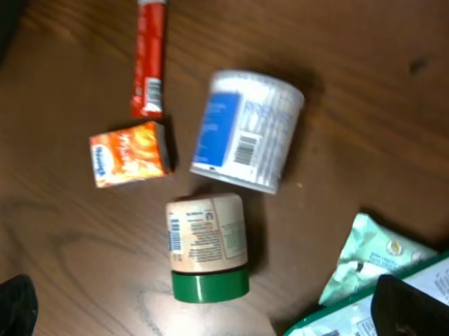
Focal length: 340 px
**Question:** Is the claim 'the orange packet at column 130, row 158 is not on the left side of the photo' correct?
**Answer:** No.

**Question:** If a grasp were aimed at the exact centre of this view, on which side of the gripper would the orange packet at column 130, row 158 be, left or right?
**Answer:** Left.

